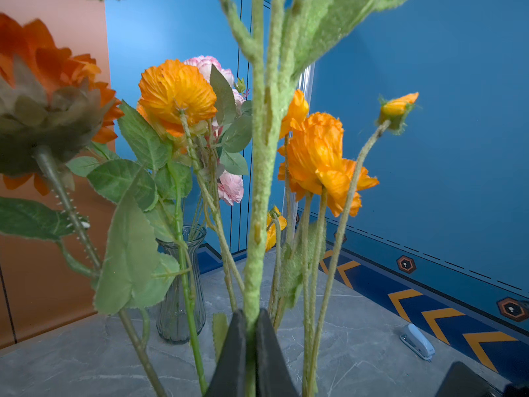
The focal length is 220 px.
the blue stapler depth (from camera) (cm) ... 49
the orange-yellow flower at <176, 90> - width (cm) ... 6
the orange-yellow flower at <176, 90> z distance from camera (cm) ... 18
